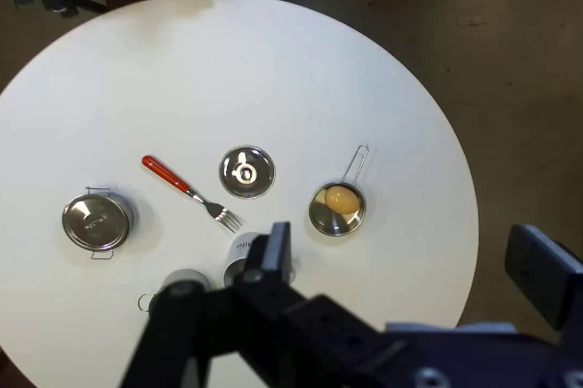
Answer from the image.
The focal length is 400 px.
[request] Wider than 0.2 metres? I mean the steel lid near (246, 166).
A. No B. Yes
[reply] A. No
[request] Could you tell me whether the brown egg would fit into a gap 0.032 metres wide?
A. Yes B. No
[reply] B. No
